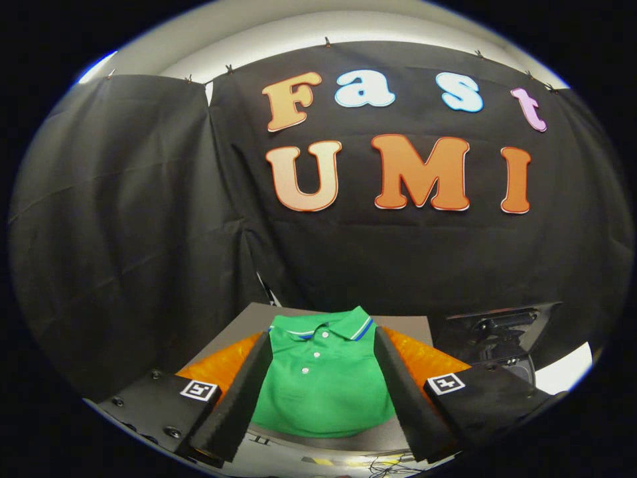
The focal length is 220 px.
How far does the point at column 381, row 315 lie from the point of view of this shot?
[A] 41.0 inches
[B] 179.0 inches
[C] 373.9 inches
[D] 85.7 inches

A

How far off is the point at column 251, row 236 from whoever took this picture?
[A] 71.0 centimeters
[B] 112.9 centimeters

B

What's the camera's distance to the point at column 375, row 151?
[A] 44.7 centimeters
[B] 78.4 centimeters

B

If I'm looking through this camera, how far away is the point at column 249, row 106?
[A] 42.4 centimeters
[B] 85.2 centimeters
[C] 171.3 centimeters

B

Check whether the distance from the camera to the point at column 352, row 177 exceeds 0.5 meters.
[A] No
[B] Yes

B

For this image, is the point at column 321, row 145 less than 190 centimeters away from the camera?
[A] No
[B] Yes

B

